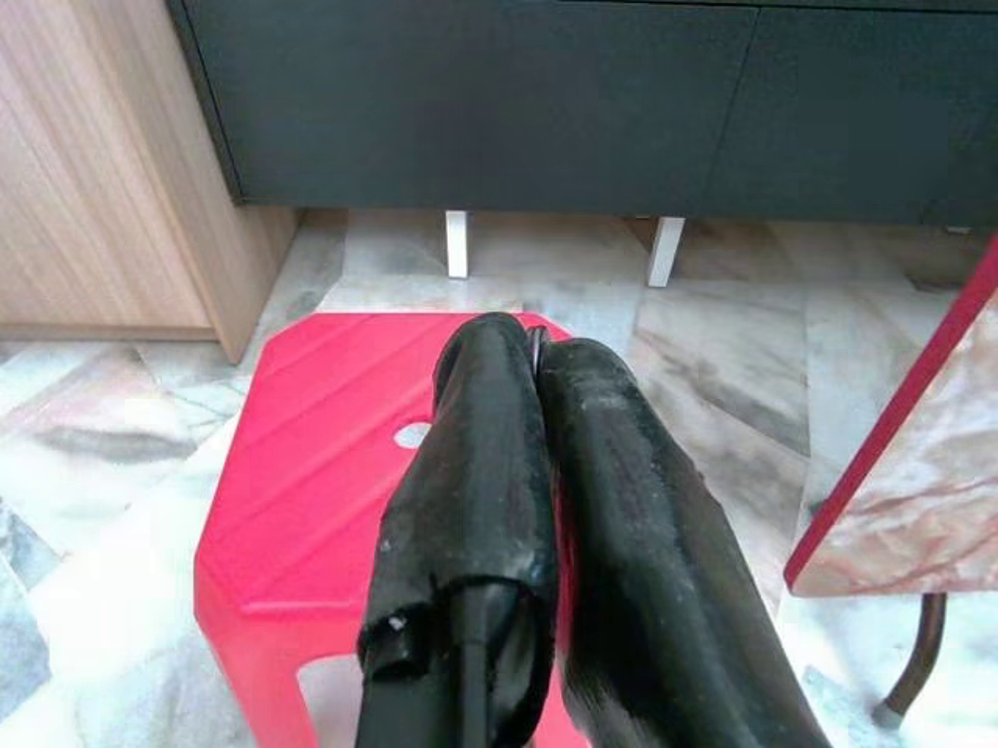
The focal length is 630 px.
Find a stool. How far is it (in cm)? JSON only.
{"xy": [337, 469], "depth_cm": 41.7}
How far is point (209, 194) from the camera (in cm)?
96.7
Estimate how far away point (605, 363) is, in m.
0.08
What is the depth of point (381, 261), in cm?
132.0
